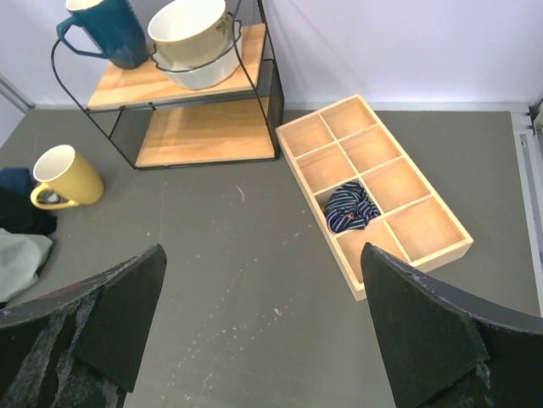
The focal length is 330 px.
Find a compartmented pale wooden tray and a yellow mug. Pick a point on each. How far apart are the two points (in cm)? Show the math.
Compartmented pale wooden tray: pixel (338, 144), depth ≈ 53.9 cm
Yellow mug: pixel (63, 172), depth ≈ 56.4 cm
Gap in the image plane ≈ 46.7 cm
Depth gap = 56.4 - 53.9 = 2.5 cm
Total distance = √(gap in the image plane² + depth gap²) = √(46.7² + 2.5²) = 46.8 cm
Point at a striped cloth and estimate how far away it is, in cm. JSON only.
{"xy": [351, 210], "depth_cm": 46.4}
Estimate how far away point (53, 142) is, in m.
0.785
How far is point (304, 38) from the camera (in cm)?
56.5
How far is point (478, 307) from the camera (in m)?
0.081
